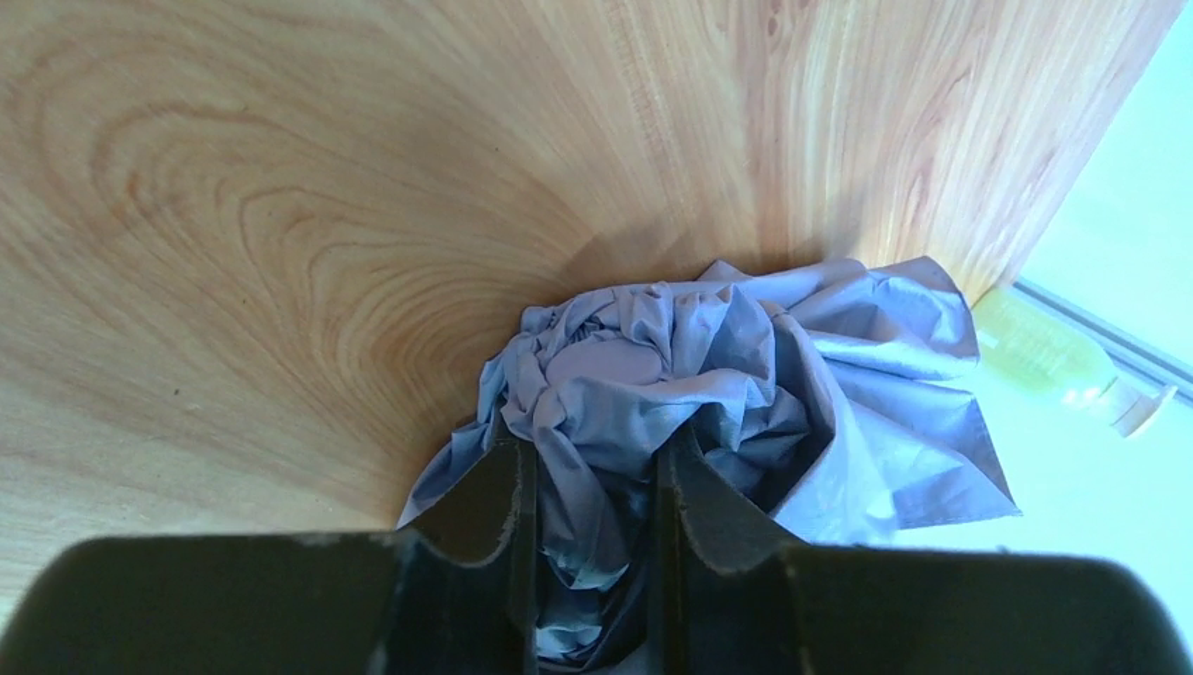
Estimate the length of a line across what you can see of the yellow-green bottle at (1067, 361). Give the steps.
Real span ~ 7.4 cm
Edges: (1046, 399), (1083, 334)
Span in the image = sqrt((1083 - 1046)**2 + (399 - 334)**2) = 75 px
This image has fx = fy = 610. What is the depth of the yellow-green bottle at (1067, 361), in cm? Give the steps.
Distance = focal length * real span / span in the image = 610 * 7.4 / 75 = 60.2 cm
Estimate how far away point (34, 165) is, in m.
0.064
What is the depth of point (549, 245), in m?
0.128
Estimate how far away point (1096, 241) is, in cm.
68.9
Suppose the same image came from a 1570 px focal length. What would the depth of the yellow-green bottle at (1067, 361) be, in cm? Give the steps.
Distance = focal length * real span / span in the image = 1570 * 7.4 / 75 = 154.9 cm
